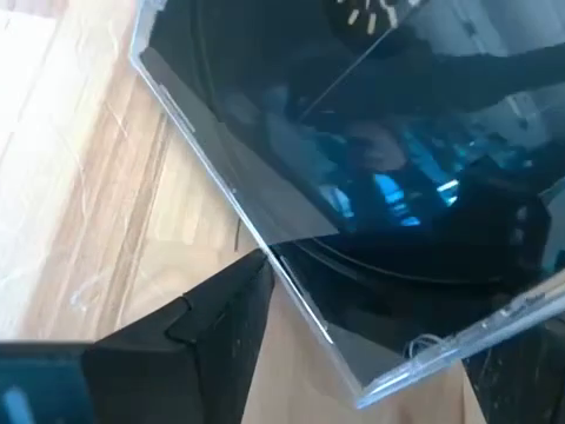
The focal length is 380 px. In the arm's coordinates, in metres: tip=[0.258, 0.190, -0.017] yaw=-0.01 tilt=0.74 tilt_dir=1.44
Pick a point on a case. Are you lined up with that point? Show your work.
Case: pixel (414, 177)
Where the gripper would land if lowered straight down: (354, 277)
Error right in the image ≈ 0.008 m
Error up in the image ≈ 0.015 m
Image right, in the arm's axes = (cos(yaw), sin(yaw)) = (cos(-0.01), sin(-0.01)) = (1.000, -0.010)
Image up, in the arm's axes = (-sin(yaw), cos(yaw)) = (0.010, 1.000)
Move = error right × image right + error up × image up = 0.008 × (1.000, -0.010) + 0.015 × (0.010, 1.000) = (0.008, 0.015) m
Target = tip + move = (0.258, 0.190) + (0.008, 0.015) = (0.266, 0.205) m
Distance to move = √(0.008² + 0.015²) = 0.017 m
Lined up (within 0.02 m)? 0.017 < 0.02, so yes
